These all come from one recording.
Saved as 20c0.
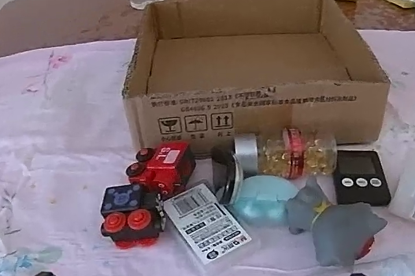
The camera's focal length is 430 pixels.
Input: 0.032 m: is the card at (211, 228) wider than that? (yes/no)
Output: Yes
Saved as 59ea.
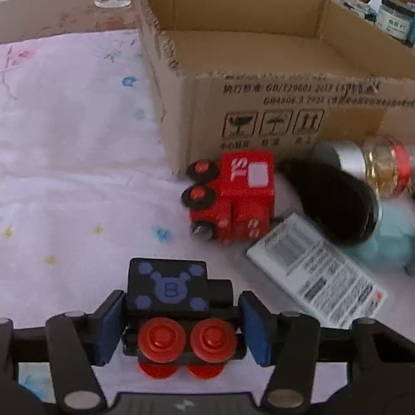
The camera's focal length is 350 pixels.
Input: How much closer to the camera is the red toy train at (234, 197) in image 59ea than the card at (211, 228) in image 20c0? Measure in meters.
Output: 0.173 m
